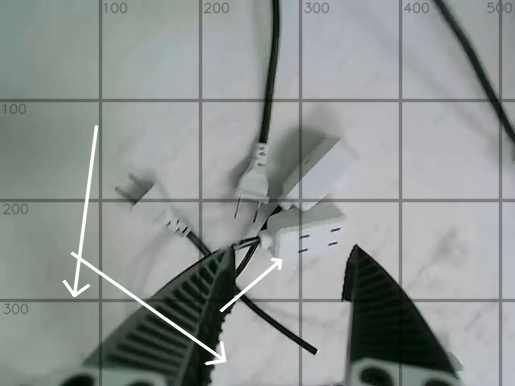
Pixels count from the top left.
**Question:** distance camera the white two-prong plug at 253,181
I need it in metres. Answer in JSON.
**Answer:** {"result_m": 0.234}

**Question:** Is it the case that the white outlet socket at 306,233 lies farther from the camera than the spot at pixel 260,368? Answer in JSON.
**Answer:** {"result": false}

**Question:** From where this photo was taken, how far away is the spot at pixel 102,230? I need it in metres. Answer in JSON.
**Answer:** {"result_m": 0.242}

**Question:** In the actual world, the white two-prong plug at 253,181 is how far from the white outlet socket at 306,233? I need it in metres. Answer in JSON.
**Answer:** {"result_m": 0.047}

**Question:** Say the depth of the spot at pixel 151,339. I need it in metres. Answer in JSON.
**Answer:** {"result_m": 0.087}

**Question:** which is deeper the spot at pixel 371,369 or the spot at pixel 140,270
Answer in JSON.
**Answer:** {"result": "spot at pixel 140,270"}

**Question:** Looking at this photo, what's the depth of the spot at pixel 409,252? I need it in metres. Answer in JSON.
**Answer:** {"result_m": 0.265}

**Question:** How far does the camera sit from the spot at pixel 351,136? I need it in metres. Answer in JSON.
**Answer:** {"result_m": 0.244}

